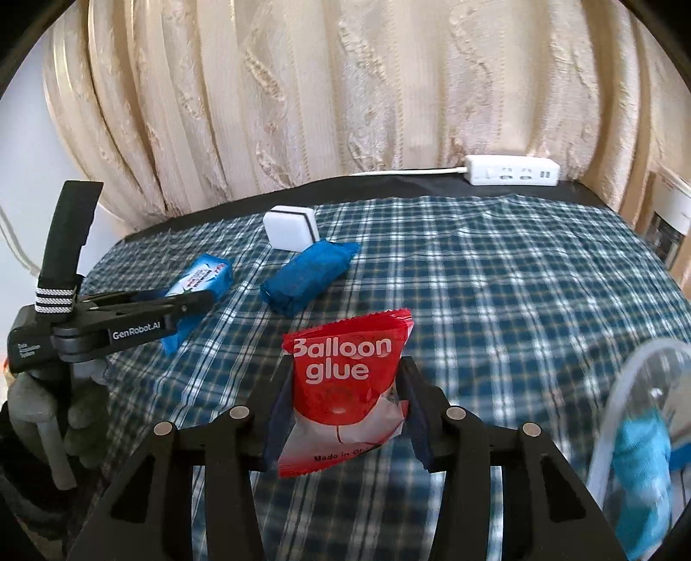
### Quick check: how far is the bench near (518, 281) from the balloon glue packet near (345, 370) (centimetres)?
19.1 cm

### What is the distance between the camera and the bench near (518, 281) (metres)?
0.205 m

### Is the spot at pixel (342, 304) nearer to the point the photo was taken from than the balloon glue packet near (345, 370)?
No

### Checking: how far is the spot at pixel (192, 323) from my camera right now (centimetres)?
19.3 cm

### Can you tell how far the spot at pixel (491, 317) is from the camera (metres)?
0.186 m

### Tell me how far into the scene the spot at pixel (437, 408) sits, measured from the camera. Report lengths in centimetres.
7.7 cm

